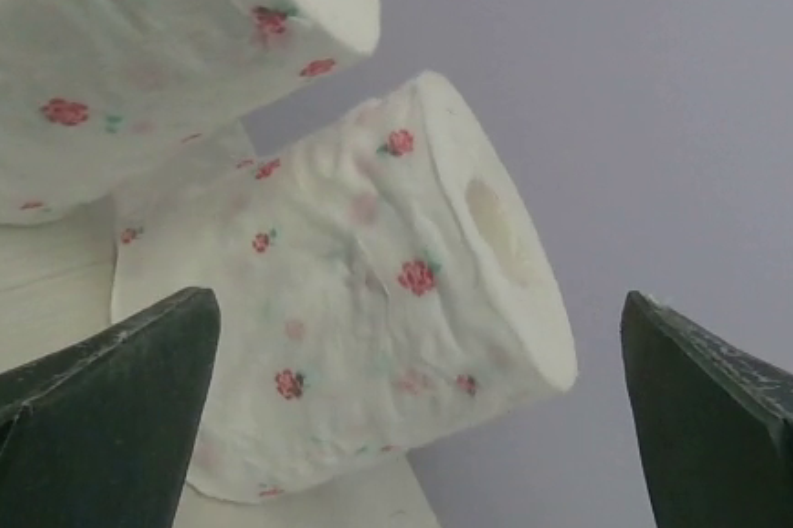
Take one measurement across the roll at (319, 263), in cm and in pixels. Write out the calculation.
True size ≈ 9.6 cm
Endpoints: (270, 157), (406, 449)
Size in pixels = sqrt((406 - 270)^2 + (449 - 157)^2) = 322 px
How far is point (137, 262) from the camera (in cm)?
21.8
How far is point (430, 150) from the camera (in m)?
0.188
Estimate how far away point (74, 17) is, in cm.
14.6
